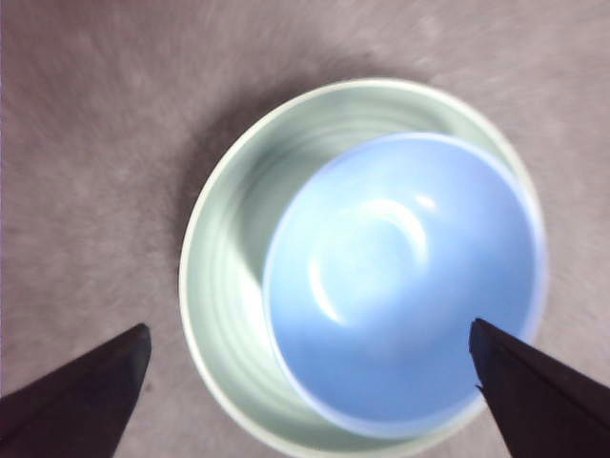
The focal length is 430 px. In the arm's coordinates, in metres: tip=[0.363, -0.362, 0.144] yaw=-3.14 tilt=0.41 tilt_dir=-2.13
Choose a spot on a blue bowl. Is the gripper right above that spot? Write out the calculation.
Blue bowl: at (412, 238)
Where the gripper would land: (278, 294)
Gap right in the picture: about 0.084 m
Gap up in the picture: about 0.023 m
Picture right, in the arm's axes = (cos(yaw), sin(yaw)) = (cos(-3.14), sin(-3.14)) = (-1.000, -0.002)
Picture up, in the arm's axes = (-sin(yaw), cos(yaw)) = (0.002, -1.000)
Move = gap right * picture right + gap up * picture up = 0.084 * (-1.000, -0.002) + 0.023 * (0.002, -1.000) = (-0.084, -0.023) m
Target = tip + move = (0.363, -0.362) + (-0.084, -0.023) = (0.279, -0.385) m
Length of the move = sqrt((-0.084)^2 + (-0.023)^2) = 0.087 m
Lined up (within 0.02 m)? 0.087 >= 0.02, so no
